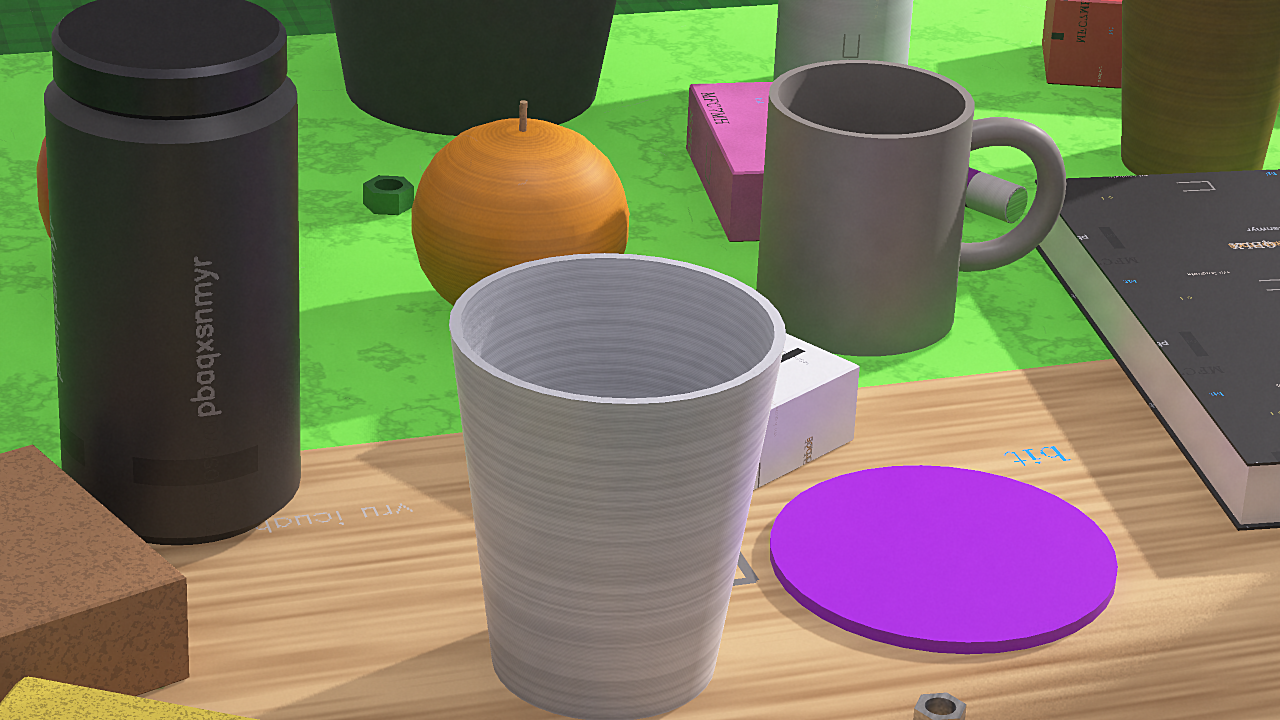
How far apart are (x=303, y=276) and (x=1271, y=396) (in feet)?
1.10

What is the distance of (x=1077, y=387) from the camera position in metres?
1.04

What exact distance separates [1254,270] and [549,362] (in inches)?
12.14

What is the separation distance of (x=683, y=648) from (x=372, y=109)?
1.403ft

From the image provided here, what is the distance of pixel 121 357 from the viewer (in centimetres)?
89.6

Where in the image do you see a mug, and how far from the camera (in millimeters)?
[882, 203], 1034 millimeters

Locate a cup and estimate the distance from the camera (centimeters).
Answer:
(611, 478), 81.0 centimeters

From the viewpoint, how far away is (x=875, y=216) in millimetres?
1036

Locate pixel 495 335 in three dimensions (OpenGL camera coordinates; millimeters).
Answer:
(-39, 7, -862)

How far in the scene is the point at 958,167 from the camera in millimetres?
1045

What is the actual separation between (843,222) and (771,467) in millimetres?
104

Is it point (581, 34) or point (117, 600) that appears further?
point (581, 34)

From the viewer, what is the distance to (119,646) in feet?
2.78

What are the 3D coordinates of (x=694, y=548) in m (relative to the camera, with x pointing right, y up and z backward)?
(0.014, -0.050, -0.831)

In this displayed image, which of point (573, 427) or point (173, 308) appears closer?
point (573, 427)

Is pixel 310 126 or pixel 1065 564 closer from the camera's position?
pixel 1065 564

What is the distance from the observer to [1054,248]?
3.690ft

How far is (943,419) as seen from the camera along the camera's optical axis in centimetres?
102.0

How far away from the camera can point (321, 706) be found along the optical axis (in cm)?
85.7
